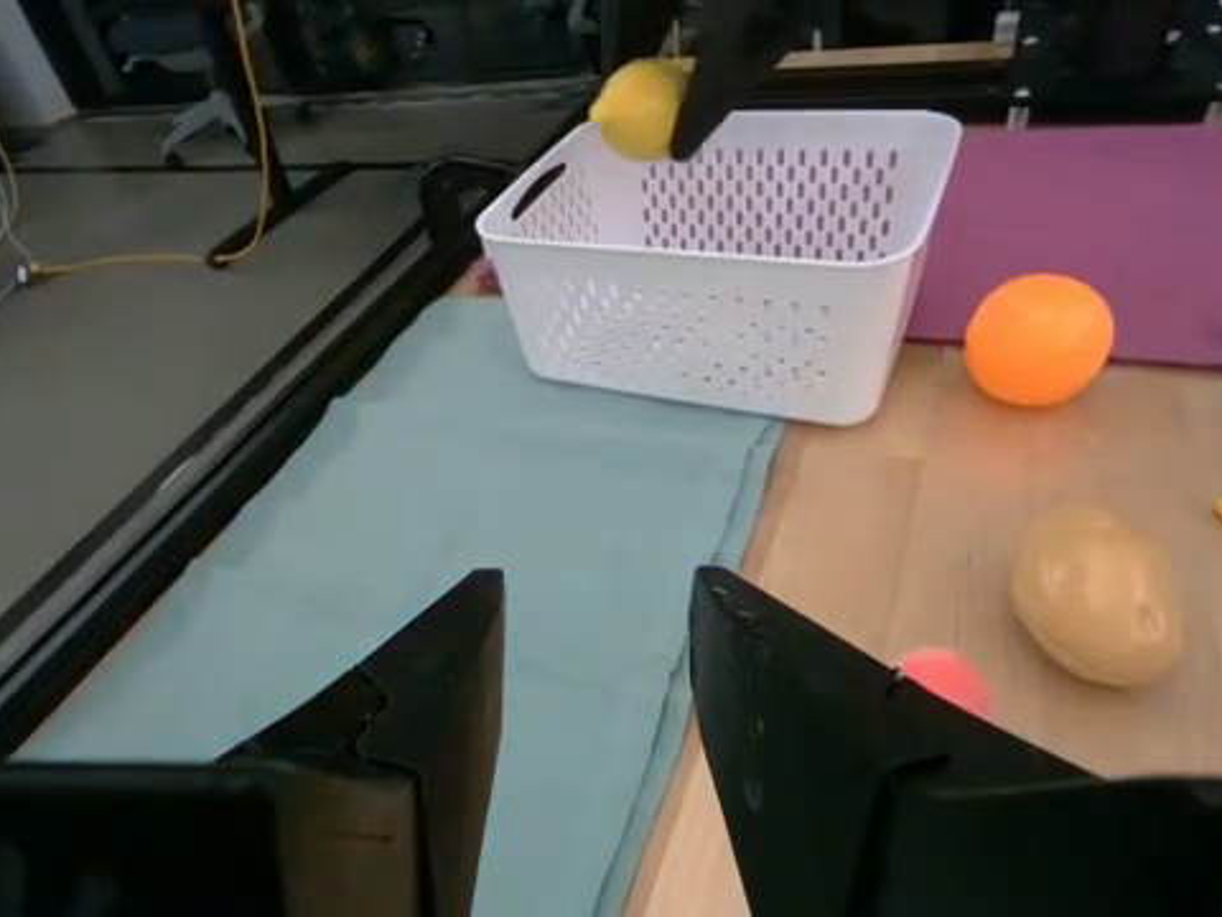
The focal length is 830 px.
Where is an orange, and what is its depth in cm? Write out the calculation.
Position in the image: (1042, 322)
Edges: (1039, 273), (1039, 406)
Size in pixels = 406 - 273 = 133 px
Actual size: about 5.3 cm
Distance = focal length * actual size / size in pixels = 830 * 5.3 / 133 = 33.1 cm
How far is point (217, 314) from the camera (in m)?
2.369
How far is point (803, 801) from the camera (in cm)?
7.3
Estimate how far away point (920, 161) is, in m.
0.388
